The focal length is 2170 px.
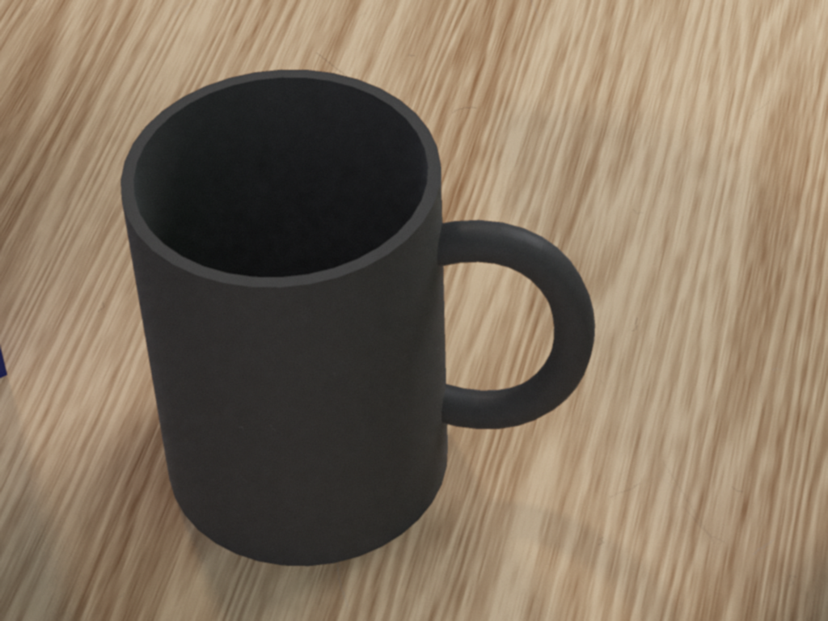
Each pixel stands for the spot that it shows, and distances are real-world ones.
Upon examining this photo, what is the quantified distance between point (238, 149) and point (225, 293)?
6.8 centimetres

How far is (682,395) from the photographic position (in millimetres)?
578

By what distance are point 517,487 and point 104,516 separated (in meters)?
0.106

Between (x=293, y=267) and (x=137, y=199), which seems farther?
(x=293, y=267)

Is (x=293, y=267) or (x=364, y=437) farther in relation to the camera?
(x=293, y=267)

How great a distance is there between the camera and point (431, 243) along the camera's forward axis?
0.493 m

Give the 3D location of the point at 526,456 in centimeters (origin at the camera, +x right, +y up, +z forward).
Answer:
(2.9, -3.8, 56.5)

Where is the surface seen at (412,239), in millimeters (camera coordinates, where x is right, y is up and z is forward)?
(0, 16, 482)

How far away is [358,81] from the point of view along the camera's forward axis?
20.35 inches

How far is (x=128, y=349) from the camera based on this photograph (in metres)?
0.595

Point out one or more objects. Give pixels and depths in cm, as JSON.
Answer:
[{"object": "mug", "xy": [327, 356], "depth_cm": 48.8}]

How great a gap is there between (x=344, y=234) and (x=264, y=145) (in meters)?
0.035

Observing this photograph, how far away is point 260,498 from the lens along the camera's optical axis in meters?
0.524

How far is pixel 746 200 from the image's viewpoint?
24.79 inches

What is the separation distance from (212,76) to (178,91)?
0.012 m

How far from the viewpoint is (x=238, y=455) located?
0.515 m

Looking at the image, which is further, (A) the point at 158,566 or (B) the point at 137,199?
(A) the point at 158,566

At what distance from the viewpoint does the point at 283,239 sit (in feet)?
1.829
